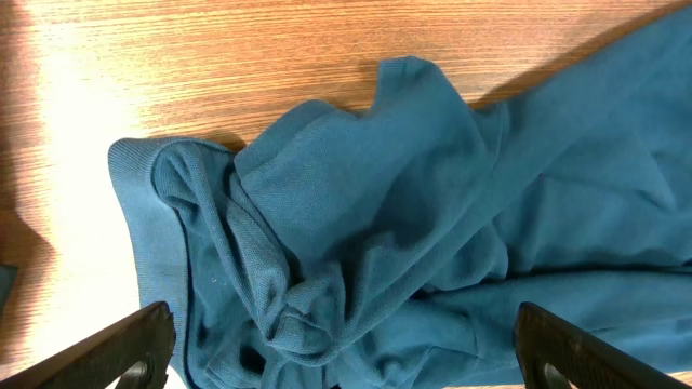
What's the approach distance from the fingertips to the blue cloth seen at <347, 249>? roughly 4.0 inches
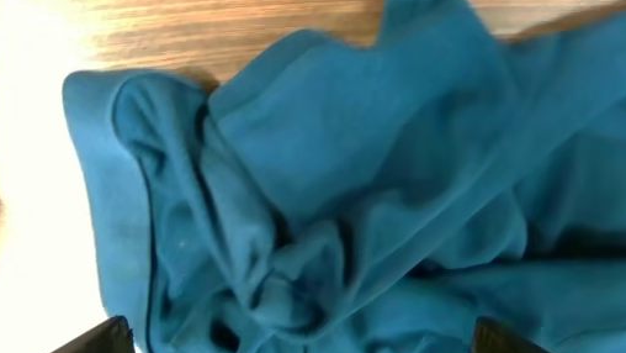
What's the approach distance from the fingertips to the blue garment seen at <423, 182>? roughly 4.4 inches
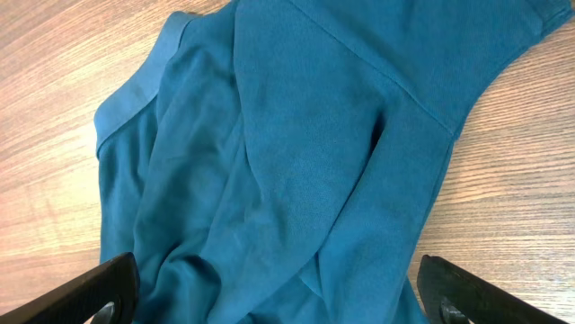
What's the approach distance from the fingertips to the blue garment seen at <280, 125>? roughly 7.0 inches
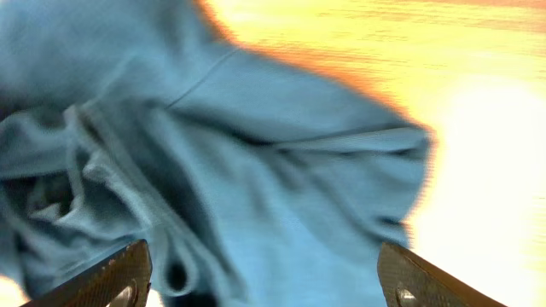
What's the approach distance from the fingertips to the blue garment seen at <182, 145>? roughly 4.4 inches
